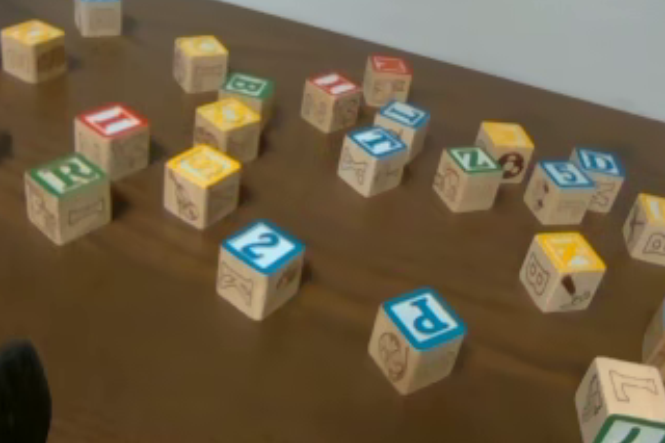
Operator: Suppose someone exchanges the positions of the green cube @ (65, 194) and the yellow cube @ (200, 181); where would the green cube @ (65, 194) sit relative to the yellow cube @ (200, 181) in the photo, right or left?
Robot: right
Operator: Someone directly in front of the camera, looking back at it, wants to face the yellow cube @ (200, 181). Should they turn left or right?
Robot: right
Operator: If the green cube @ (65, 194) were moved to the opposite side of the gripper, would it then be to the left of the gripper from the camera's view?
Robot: no
